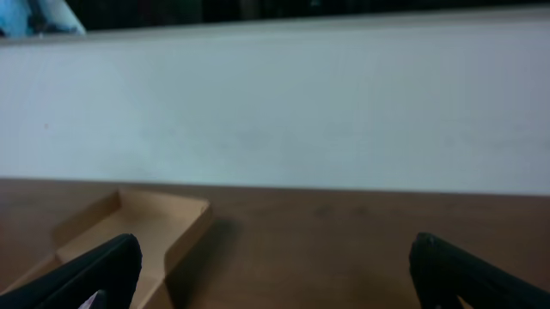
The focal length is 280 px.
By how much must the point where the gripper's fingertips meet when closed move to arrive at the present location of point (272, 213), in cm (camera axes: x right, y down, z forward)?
(0.1, 9.4, 50.4)

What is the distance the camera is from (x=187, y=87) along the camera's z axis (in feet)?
2.082

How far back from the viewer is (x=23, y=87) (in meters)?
0.704

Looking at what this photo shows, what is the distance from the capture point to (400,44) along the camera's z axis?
1.738 feet

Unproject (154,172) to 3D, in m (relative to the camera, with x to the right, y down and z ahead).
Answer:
(-0.321, 0.051, 0.754)

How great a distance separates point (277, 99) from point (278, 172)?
0.612 feet

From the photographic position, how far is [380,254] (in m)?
0.486

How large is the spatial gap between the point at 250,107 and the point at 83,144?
1.594ft

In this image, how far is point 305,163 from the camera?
672 mm

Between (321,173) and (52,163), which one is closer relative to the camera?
(321,173)

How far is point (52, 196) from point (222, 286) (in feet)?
1.793

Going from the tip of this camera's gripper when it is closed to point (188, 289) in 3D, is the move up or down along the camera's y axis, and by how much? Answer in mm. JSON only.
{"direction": "down", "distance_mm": 186}

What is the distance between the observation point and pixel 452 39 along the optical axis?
1.684 ft

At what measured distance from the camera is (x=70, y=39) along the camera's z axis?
0.633 meters

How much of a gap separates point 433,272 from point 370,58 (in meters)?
0.537

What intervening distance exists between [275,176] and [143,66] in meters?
0.400

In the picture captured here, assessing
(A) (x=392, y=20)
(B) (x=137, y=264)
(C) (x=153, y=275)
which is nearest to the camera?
(B) (x=137, y=264)

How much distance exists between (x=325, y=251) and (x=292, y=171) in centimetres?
23.3

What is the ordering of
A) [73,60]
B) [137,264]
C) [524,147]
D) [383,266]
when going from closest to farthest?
1. [137,264]
2. [383,266]
3. [524,147]
4. [73,60]

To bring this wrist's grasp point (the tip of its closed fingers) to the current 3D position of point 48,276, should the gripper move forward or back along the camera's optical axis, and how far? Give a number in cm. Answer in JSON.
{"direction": "back", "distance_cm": 3.1}

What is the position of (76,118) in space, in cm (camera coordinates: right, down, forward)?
(-51.0, -9.0, 72.1)

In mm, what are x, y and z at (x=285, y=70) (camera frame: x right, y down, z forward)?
(28, -173, 585)

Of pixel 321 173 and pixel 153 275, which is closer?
pixel 153 275

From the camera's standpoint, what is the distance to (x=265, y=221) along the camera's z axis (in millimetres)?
581

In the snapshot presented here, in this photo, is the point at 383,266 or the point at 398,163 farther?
the point at 398,163

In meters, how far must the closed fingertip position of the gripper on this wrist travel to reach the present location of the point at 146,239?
0.401

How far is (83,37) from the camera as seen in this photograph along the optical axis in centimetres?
62.9
